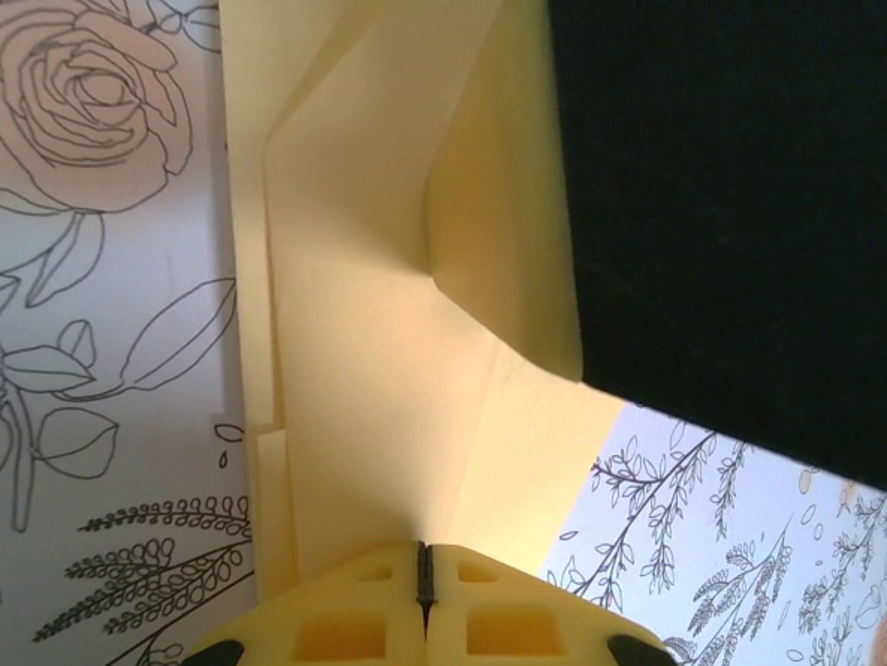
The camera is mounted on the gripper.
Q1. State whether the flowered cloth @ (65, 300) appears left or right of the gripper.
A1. Going by the photo, left.

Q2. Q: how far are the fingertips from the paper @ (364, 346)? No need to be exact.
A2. The gap is 4 centimetres.

